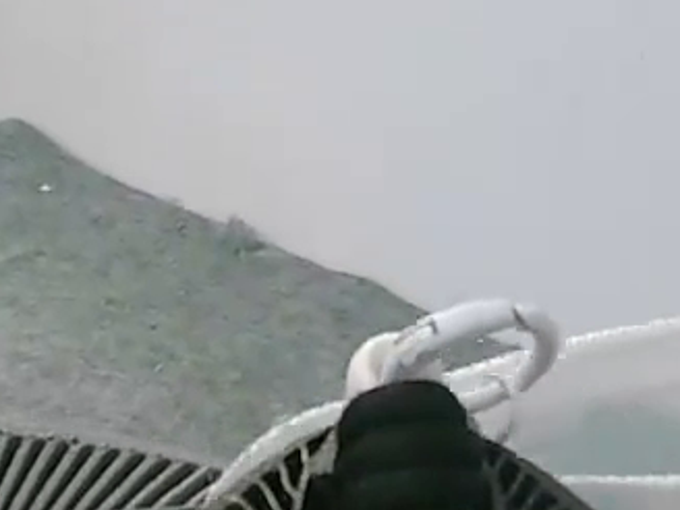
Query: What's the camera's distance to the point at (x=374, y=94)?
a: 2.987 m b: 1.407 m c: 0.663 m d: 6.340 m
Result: c
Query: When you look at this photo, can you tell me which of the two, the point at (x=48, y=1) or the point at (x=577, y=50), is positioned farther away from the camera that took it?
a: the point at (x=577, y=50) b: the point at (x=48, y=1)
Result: b
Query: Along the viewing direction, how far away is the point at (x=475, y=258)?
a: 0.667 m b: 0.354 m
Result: a
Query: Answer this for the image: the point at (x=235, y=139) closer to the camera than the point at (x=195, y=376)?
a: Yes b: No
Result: b
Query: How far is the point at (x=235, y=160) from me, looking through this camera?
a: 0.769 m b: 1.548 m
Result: a
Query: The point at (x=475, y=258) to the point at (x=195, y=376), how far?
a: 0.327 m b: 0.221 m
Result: b
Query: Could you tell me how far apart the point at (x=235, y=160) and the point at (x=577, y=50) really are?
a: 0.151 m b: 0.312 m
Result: b
